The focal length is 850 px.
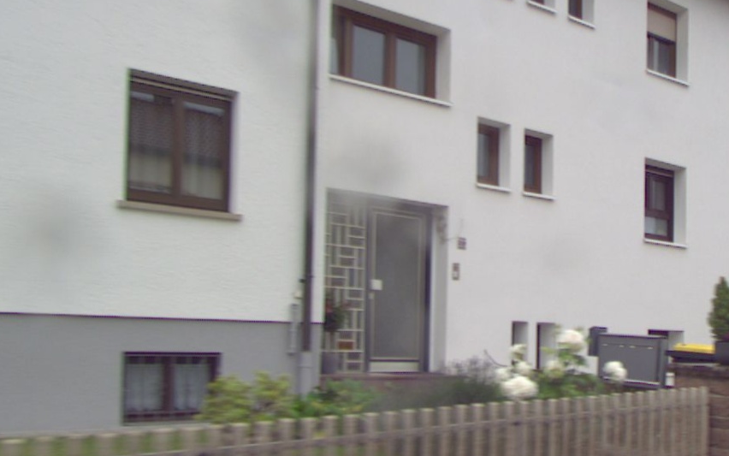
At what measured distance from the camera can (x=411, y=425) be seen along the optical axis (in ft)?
19.5

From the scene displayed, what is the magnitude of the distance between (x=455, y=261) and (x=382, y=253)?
0.97 meters

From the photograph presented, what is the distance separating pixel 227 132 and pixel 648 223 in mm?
7789

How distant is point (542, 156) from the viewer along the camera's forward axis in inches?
489

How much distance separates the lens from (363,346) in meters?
10.6

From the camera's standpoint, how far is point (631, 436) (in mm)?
5218

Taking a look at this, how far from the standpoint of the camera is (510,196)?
11741mm

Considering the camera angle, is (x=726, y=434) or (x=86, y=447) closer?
(x=726, y=434)

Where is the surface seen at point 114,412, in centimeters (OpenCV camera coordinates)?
(-234, 169, 824)

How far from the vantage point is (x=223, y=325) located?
349 inches

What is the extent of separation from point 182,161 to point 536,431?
5.43m

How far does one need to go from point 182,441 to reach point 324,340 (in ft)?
12.0

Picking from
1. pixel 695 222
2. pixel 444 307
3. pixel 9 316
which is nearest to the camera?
pixel 9 316

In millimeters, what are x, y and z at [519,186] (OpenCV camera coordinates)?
(2186, -566, 11841)

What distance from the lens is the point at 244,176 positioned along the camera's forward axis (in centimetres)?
917

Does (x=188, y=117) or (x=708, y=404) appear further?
(x=188, y=117)

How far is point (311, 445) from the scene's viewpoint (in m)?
6.39

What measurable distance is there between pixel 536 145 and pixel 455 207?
2.06m

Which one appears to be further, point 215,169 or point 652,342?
point 215,169

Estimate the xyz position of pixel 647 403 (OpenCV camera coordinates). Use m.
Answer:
(1.57, 0.93, 4.52)

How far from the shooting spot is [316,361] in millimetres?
10069

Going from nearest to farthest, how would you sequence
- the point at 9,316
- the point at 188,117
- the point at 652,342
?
the point at 9,316, the point at 652,342, the point at 188,117

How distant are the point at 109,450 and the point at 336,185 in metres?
5.05
